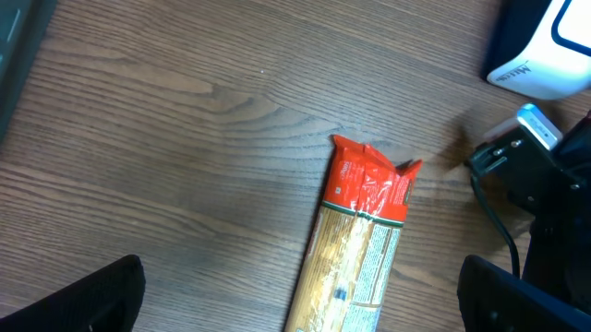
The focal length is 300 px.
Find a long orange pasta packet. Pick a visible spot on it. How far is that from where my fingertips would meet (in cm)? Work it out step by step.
Where the fingertips would meet: pixel (293, 273), depth: about 9.5 cm
Long orange pasta packet: pixel (355, 249), depth: about 27.2 cm
Ahead = object depth - fingertip depth = 27.2 - 9.5 = 17.7 cm
Right of the fingertips: about 5.5 cm
Down from the fingertips: about 4.1 cm
Straight-line distance = sqrt(ahead^2 + right^2 + down^2) = sqrt(17.7^2 + 5.5^2 + 4.1^2) = 19.0 cm
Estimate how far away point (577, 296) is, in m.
0.190
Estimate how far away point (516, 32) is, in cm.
29.1
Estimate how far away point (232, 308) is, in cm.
29.5
